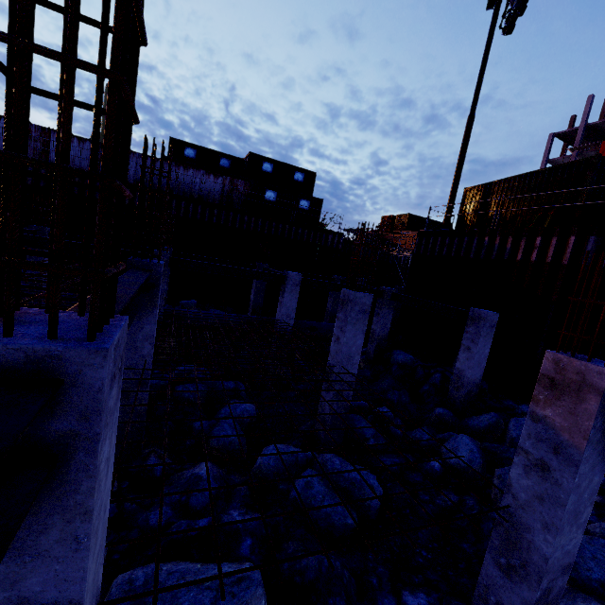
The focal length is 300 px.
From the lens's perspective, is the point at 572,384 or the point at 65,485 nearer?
the point at 65,485

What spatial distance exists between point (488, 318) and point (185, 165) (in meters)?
20.4

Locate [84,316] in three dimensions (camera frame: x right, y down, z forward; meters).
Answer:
(-1.25, 0.08, 1.73)

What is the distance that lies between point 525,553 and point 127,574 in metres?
4.49

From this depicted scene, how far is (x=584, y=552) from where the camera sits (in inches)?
188

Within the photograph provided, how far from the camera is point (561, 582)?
3621mm

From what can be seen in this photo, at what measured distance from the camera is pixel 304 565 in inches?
154

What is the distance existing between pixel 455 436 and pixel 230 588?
7.13 m

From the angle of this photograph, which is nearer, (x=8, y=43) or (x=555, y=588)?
(x=8, y=43)

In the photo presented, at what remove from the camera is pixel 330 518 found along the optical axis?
5.36 m

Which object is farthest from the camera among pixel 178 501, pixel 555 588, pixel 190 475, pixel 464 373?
pixel 464 373

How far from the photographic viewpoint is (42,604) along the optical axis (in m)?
1.45

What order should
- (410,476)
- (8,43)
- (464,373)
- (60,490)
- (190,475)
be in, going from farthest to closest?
(464,373) > (410,476) > (190,475) > (60,490) > (8,43)

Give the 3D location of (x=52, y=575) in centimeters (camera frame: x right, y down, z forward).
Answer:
(-119, 130, 144)

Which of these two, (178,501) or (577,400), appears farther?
(178,501)

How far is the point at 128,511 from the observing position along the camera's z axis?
4871 mm

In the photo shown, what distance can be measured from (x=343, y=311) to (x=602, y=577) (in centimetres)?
613

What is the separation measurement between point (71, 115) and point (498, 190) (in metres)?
16.8

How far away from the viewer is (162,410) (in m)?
8.64

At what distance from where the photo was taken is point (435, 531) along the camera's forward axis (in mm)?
5828

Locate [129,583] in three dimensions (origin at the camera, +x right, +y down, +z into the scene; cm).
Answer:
(-173, 282, 303)

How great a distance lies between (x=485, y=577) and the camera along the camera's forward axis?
3.98m

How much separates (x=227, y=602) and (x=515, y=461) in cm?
361
